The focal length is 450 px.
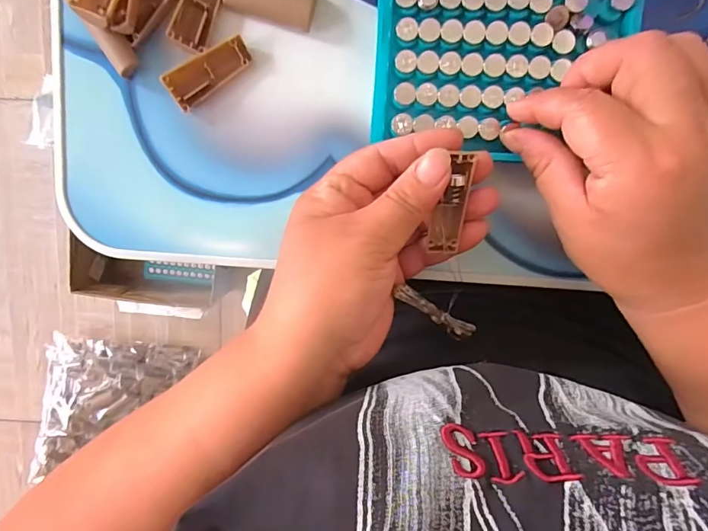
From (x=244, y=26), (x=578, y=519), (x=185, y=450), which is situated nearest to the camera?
(x=578, y=519)

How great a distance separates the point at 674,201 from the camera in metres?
0.186

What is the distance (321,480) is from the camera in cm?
15.6

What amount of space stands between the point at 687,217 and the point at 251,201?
8.34 inches

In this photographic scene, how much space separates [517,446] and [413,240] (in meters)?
0.114

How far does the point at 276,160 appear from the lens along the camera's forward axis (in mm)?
262

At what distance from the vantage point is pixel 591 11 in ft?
0.794

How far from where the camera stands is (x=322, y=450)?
0.165m

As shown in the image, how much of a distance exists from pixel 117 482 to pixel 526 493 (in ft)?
0.577

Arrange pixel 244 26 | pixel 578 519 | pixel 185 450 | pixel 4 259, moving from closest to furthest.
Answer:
pixel 578 519 → pixel 185 450 → pixel 244 26 → pixel 4 259

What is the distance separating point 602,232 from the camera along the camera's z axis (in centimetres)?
20.5

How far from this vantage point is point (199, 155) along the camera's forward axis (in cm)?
26.1

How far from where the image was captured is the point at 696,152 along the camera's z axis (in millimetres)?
183

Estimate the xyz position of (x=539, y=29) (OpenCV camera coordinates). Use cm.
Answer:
(9.3, -12.0, 23.6)

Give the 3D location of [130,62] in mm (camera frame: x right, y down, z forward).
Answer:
(-127, -115, 247)

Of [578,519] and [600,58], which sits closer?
[578,519]

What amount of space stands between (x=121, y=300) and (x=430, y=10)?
61.0cm

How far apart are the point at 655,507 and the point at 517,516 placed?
0.148ft

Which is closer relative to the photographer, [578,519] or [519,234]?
[578,519]

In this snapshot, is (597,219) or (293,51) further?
(293,51)

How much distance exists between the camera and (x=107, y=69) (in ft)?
0.834

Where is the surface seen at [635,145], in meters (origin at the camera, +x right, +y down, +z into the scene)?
(0.111, -0.047, 0.185)

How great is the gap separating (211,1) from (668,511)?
30.4cm
